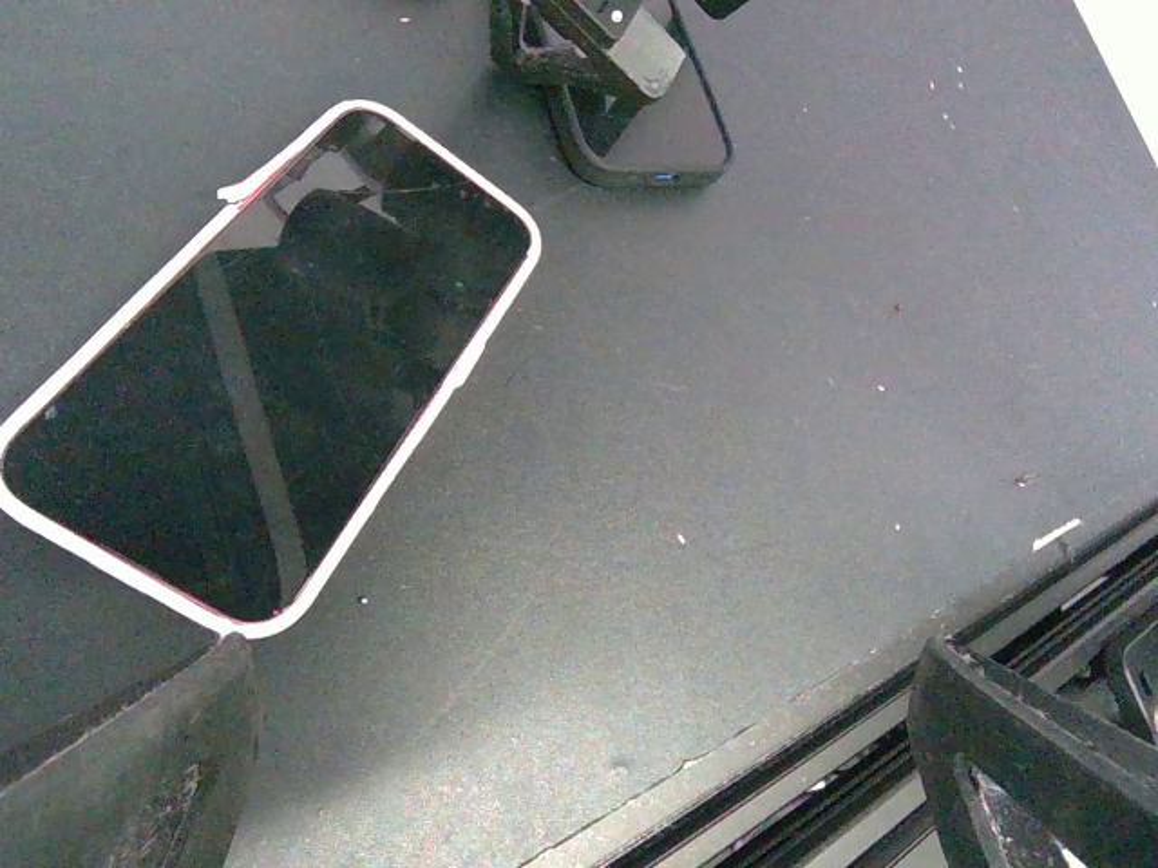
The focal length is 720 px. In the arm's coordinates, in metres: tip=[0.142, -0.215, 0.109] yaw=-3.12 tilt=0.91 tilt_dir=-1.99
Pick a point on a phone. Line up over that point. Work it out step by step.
Phone: pixel (214, 447)
Where the gripper would land: (392, 688)
Gap right in the picture: about -0.051 m
Gap up in the picture: about 0.053 m
Picture right, in the arm's axes = (cos(yaw), sin(yaw)) = (cos(-3.12), sin(-3.12)) = (-1.000, -0.022)
Picture up, in the arm's axes = (-sin(yaw), cos(yaw)) = (0.022, -1.000)
Move = gap right * picture right + gap up * picture up = -0.051 * (-1.000, -0.022) + 0.053 * (0.022, -1.000) = (0.052, -0.052) m
Goal = tip + move = (0.142, -0.215) + (0.052, -0.052) = (0.194, -0.267) m
Length of the move = sqrt(0.052^2 + (-0.052)^2) = 0.074 m
Already lined up (within 0.02 m)? 0.074 >= 0.02, so no
